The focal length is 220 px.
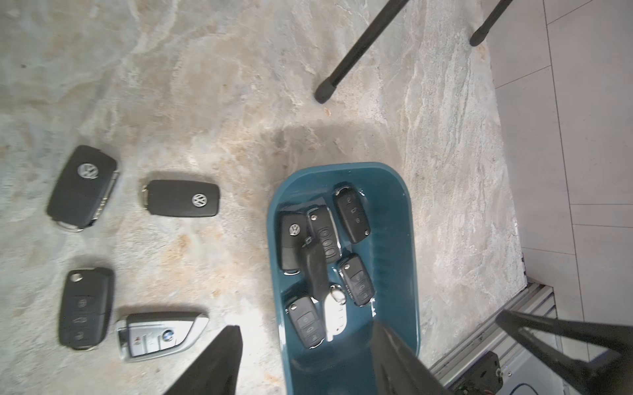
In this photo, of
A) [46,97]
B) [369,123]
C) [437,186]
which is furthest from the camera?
[437,186]

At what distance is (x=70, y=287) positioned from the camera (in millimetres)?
187

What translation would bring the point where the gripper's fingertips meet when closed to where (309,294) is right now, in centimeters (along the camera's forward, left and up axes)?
(16.5, 0.0, -4.7)

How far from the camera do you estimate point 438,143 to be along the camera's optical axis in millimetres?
348

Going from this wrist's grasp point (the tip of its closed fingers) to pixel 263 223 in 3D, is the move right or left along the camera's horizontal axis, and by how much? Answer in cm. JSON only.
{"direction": "left", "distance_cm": 5.1}

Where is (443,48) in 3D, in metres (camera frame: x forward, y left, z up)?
(0.343, -0.210, 0.229)

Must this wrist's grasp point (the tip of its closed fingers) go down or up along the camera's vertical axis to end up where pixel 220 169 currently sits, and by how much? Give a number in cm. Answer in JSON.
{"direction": "up", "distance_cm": 8.7}

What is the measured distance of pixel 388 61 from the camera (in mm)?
304

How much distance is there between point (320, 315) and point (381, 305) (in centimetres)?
9.7

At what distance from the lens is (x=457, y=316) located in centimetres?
38.3

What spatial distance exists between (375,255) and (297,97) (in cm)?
21.5

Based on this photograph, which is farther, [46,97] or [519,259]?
[519,259]

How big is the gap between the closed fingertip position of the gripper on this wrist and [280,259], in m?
0.155

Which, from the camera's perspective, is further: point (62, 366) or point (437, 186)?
point (437, 186)

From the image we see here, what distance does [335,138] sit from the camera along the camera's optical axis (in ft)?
0.918

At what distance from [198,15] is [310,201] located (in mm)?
210

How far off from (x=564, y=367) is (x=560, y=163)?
36.5 centimetres

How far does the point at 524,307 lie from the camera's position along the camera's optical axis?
45.6cm

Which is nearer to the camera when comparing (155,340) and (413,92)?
(155,340)

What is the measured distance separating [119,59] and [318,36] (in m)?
0.205

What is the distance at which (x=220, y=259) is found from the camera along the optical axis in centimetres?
23.8

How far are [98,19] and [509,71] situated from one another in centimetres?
56.4

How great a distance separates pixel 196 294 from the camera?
0.231m

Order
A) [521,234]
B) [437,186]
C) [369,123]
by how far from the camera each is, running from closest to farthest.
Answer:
[369,123]
[437,186]
[521,234]

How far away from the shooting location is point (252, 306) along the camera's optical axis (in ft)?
0.826

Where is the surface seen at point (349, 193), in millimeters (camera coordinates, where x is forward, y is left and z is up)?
(269, -49, 14)

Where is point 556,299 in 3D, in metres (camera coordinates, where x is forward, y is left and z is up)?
(0.473, -0.532, -0.187)
